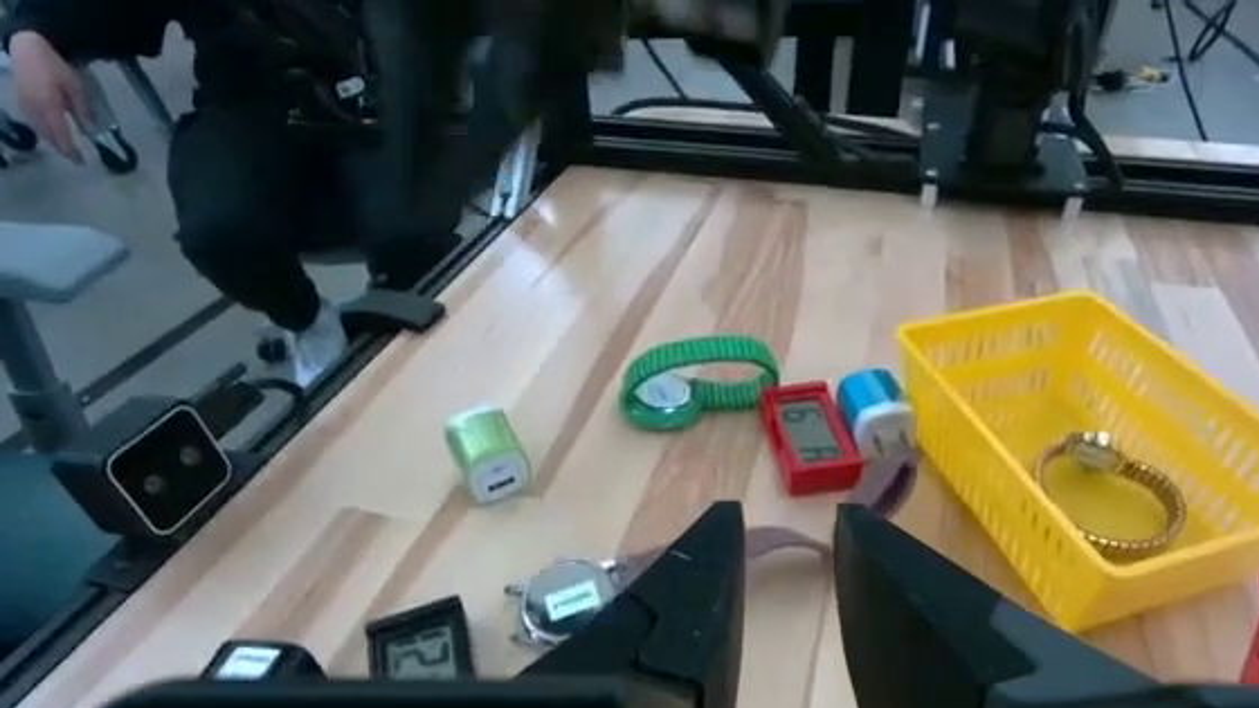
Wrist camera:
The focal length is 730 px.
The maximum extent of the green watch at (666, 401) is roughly 3.2 in.
